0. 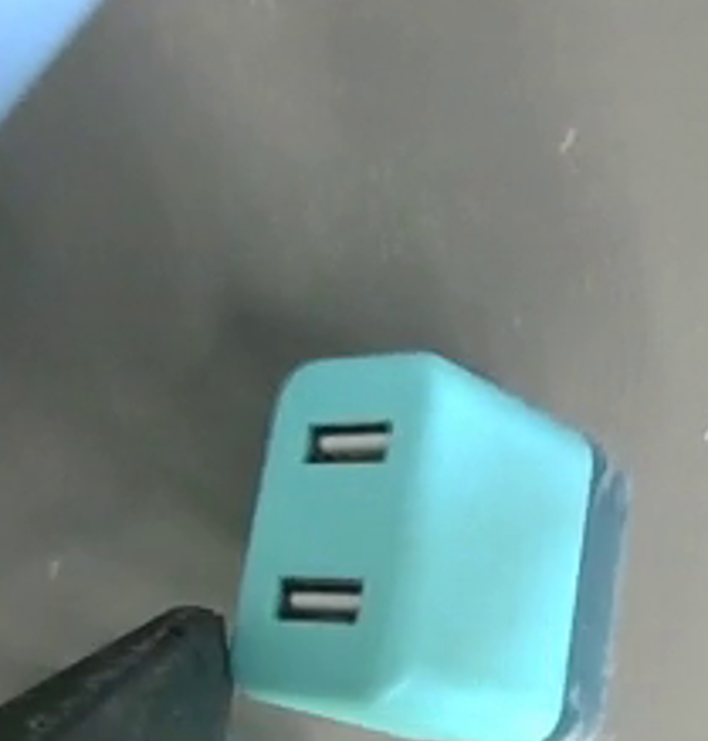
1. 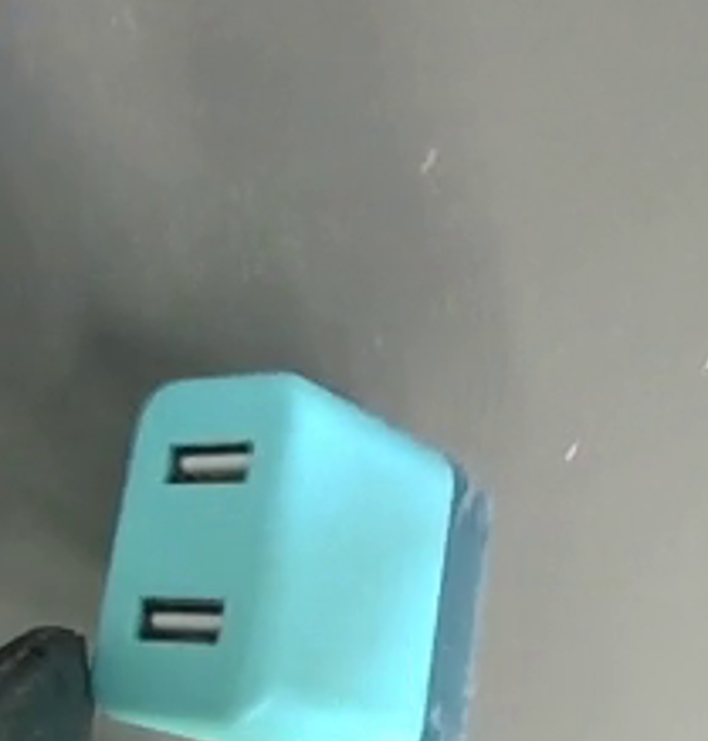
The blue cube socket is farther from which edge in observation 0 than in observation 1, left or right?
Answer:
left
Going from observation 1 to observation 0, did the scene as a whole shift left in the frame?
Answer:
no
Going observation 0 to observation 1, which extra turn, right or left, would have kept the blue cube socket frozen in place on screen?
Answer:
left
